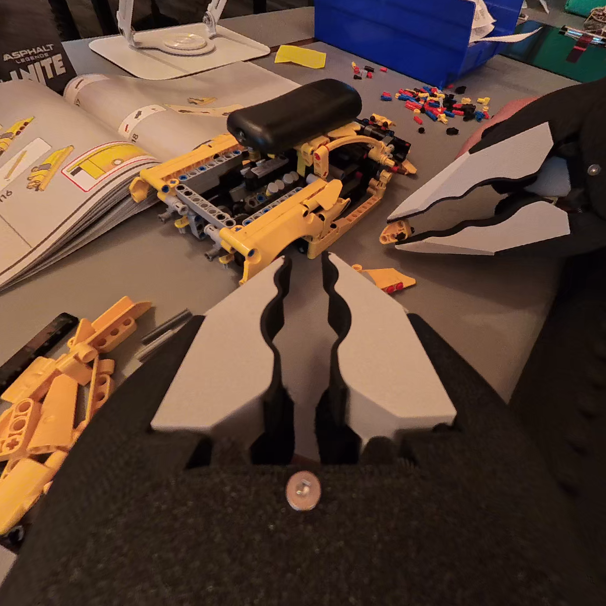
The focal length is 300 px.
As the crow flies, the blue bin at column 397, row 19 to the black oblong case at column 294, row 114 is 40.5 centimetres.
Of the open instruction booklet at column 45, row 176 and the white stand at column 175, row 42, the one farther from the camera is the white stand.
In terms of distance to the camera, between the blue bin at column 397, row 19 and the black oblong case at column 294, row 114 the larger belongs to the blue bin.
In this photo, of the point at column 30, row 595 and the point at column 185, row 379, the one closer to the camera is the point at column 30, row 595.
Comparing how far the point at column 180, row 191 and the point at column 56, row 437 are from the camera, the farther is the point at column 180, row 191.
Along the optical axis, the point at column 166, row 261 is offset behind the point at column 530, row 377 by 3.9 centimetres.
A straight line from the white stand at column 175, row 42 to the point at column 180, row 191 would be 40.0 centimetres long.
